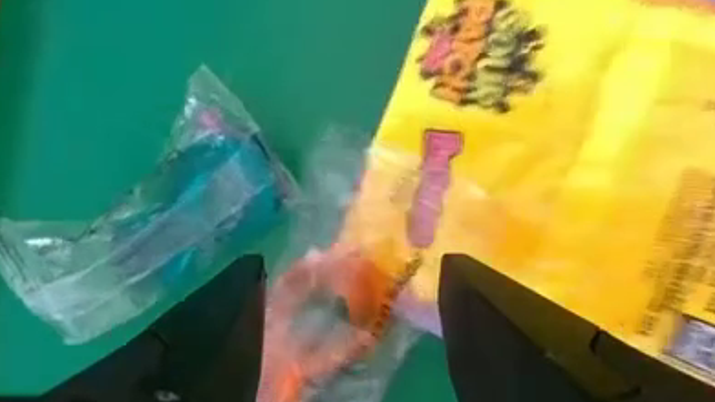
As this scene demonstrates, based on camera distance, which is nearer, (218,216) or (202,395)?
(202,395)

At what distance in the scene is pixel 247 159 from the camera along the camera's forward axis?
0.13 meters

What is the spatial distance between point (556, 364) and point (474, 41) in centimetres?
8.4

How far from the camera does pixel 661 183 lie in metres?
0.12

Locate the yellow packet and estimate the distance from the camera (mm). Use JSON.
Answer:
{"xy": [620, 161], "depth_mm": 125}

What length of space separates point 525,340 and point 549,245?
0.178ft

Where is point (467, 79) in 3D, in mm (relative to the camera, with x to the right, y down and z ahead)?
(24, -27, 134)

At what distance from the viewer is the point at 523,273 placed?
0.417 feet

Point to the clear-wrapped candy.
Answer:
[145, 222]

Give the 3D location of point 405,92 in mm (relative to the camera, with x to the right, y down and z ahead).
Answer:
(10, -25, 136)

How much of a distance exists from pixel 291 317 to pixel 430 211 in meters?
0.04

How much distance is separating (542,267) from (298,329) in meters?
0.05

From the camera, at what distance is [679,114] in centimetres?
12.4

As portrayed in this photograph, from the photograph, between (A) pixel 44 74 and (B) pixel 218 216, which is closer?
(B) pixel 218 216

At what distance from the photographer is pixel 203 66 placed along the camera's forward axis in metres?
0.15

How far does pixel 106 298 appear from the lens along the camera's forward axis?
0.14 meters

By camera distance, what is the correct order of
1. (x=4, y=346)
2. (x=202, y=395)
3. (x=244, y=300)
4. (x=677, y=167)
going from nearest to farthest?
1. (x=202, y=395)
2. (x=244, y=300)
3. (x=677, y=167)
4. (x=4, y=346)

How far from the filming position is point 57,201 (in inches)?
6.04

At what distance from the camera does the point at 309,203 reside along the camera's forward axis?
0.453 feet
